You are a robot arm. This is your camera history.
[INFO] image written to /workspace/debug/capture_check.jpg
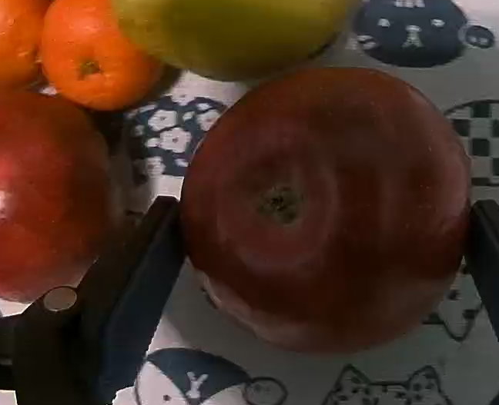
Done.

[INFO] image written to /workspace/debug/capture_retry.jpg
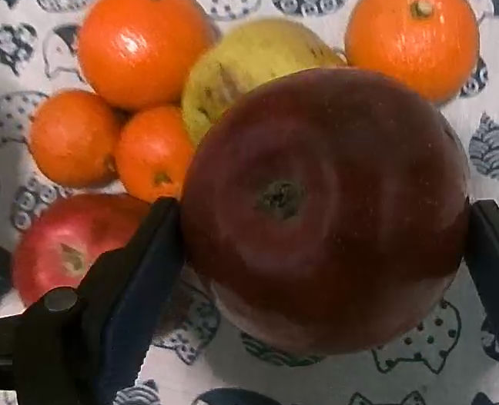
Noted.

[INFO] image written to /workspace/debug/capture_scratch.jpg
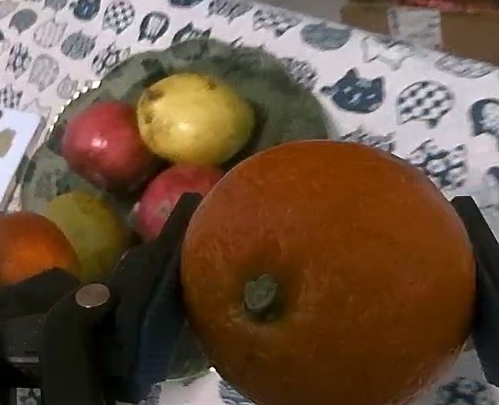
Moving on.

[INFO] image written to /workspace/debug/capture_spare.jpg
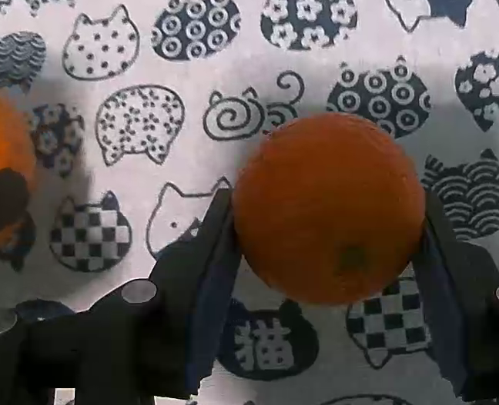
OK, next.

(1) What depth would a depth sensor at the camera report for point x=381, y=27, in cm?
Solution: 18.0cm
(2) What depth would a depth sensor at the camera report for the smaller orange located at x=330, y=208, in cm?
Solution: 9.2cm
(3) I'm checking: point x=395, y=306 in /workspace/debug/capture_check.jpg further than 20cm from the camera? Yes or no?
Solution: no
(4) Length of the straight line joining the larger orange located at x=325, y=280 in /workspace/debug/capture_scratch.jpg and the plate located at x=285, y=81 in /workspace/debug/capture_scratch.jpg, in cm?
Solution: 28.9cm
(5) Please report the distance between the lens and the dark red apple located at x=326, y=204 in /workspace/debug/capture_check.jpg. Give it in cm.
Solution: 8.8cm
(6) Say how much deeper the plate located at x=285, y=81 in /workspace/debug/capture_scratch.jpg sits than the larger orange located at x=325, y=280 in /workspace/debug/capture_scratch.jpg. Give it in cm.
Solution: 26.9cm
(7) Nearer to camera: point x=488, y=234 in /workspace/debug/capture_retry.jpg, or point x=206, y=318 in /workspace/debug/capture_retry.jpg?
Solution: point x=488, y=234 in /workspace/debug/capture_retry.jpg
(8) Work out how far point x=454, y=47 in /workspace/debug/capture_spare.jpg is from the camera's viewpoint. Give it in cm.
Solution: 17.3cm
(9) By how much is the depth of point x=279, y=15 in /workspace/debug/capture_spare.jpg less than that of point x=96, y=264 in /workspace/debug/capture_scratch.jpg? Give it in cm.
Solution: 10.7cm
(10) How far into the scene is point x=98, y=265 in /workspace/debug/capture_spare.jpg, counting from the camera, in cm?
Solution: 19.4cm
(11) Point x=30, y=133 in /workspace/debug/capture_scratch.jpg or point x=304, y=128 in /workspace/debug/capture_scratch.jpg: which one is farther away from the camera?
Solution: point x=30, y=133 in /workspace/debug/capture_scratch.jpg
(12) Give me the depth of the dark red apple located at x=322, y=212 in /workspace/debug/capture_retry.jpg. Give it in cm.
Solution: 8.8cm
